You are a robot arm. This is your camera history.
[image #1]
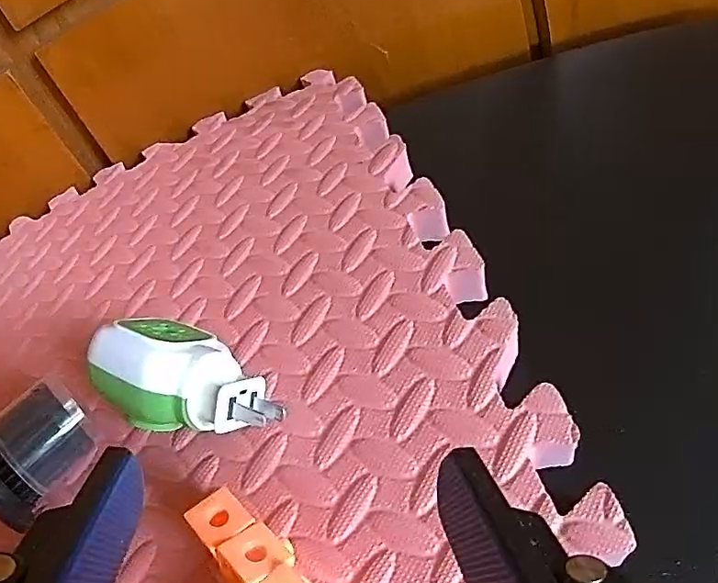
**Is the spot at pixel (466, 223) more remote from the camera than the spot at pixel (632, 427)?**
yes

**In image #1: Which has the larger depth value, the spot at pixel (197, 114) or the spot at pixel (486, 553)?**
the spot at pixel (197, 114)

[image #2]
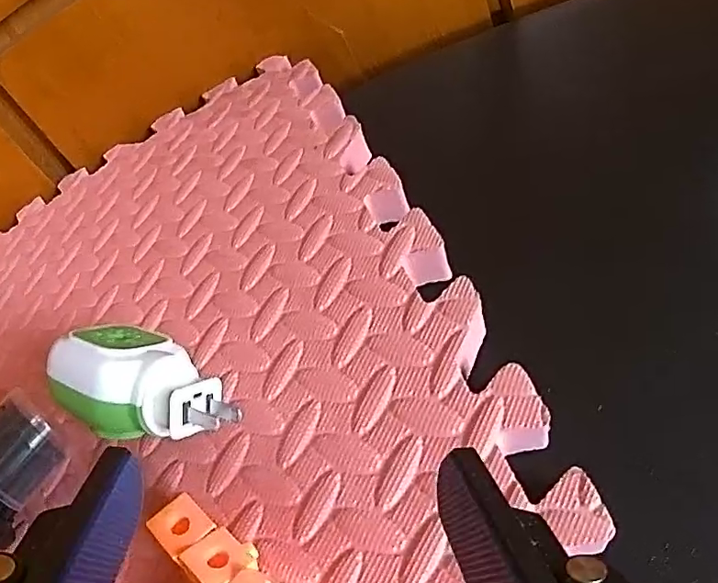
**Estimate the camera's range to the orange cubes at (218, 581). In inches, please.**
6 inches

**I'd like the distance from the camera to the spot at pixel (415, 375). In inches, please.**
8 inches

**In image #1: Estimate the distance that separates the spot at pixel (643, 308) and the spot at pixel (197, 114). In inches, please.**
13 inches

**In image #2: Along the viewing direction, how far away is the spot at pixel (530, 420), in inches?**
7 inches

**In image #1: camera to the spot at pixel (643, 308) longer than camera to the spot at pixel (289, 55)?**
no

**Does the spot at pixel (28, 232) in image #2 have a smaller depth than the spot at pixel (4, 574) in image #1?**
no

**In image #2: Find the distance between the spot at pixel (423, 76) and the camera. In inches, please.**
14 inches

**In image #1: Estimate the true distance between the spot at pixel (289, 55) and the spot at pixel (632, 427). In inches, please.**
14 inches

